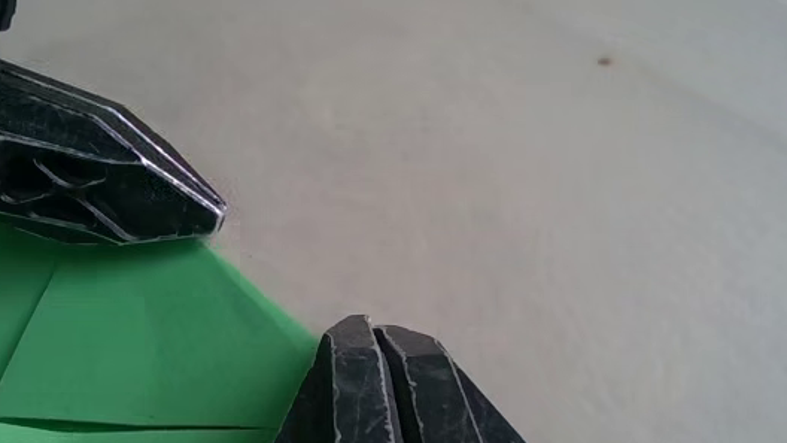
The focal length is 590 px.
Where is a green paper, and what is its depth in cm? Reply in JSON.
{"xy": [151, 336], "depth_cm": 10.4}
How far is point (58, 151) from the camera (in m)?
0.10
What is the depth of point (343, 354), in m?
0.08
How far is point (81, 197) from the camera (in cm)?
10.2
